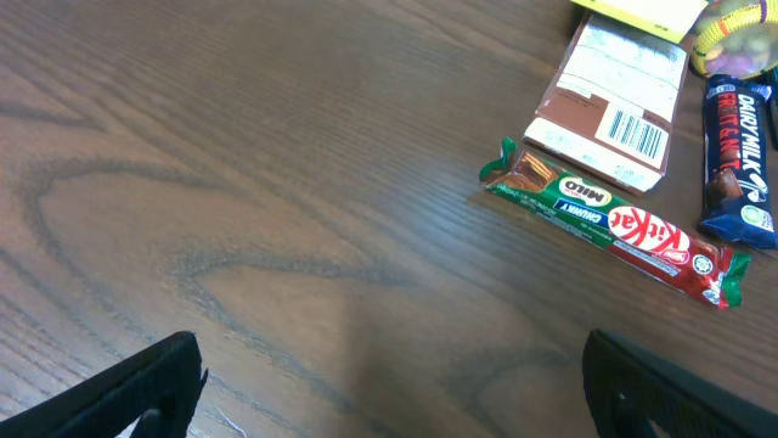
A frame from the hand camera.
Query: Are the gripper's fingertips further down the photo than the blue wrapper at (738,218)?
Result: Yes.
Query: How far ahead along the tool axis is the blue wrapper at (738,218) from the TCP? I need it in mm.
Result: 119 mm along the approach axis.
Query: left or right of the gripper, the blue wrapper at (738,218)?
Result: Should be right.
